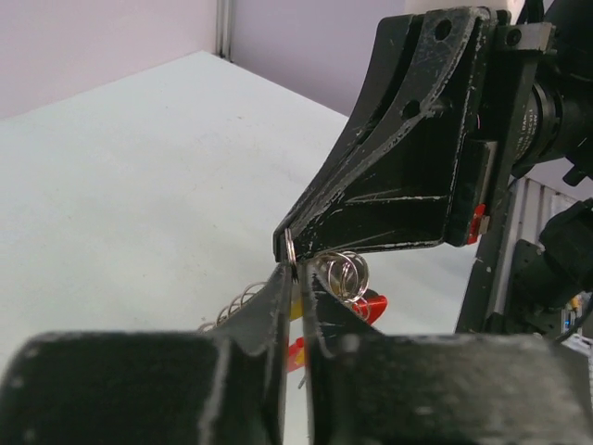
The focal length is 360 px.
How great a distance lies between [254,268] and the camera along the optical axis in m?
0.44

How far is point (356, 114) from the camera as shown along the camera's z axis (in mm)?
170

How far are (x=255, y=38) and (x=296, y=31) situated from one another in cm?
11.8

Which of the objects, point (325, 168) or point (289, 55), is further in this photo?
point (289, 55)

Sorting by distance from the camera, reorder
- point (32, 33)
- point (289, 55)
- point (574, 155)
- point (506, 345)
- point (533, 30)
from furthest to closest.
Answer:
point (289, 55) → point (32, 33) → point (574, 155) → point (533, 30) → point (506, 345)

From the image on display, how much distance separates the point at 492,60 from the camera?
15.4cm

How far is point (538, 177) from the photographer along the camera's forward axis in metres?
0.72

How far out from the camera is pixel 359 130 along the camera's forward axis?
16.3 centimetres

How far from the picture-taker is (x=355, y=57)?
0.76m

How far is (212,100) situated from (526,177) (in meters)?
0.65

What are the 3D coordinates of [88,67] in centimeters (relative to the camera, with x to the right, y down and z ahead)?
(-36.3, -27.2, 61.6)

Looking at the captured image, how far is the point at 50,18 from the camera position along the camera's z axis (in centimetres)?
53.1

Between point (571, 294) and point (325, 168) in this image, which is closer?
point (325, 168)

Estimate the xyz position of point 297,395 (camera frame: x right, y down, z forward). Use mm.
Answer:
(-2, 165, 350)

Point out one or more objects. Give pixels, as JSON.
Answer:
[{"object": "small silver ring", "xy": [289, 248]}]

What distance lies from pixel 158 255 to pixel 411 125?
362mm

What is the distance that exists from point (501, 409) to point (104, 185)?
543mm

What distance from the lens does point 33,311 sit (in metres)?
0.36
